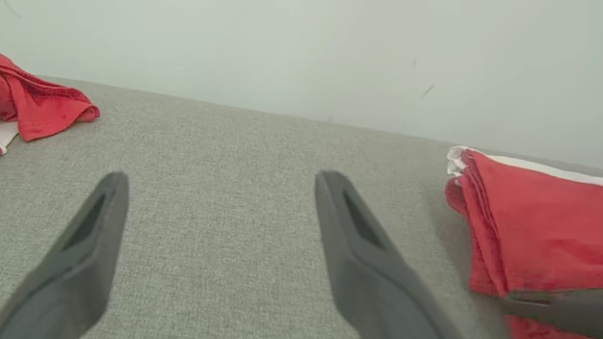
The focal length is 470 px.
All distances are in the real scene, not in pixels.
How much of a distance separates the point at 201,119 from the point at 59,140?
5.28 inches

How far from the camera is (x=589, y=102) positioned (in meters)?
0.711

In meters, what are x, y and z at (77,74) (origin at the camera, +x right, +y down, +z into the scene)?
(-0.315, -0.136, 0.626)

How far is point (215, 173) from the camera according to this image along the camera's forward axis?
0.349 m

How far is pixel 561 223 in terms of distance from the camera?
32.6 cm

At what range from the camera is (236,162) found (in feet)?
1.219

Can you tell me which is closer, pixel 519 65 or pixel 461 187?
pixel 461 187

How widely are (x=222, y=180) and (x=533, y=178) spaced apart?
0.221 m

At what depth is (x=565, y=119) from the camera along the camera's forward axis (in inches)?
28.40

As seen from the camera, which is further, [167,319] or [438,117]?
[438,117]

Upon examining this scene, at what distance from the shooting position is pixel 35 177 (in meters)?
0.298

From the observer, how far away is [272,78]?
2.153ft

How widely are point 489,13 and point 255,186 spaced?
45.0 centimetres

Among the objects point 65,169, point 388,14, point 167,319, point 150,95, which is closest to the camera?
point 167,319

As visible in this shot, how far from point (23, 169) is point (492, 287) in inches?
12.49

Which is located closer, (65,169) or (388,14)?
(65,169)

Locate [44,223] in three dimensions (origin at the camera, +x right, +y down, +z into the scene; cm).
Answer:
(-15.5, 3.3, 26.4)

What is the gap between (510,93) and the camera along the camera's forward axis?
69.7 cm

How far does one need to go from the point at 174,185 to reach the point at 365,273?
0.261 m

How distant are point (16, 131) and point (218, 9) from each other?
0.341 metres

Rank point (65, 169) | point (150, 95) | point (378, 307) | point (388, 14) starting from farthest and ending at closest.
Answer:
1. point (388, 14)
2. point (150, 95)
3. point (65, 169)
4. point (378, 307)

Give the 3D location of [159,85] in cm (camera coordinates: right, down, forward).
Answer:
(-19.9, -12.0, 64.5)

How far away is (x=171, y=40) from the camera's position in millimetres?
618
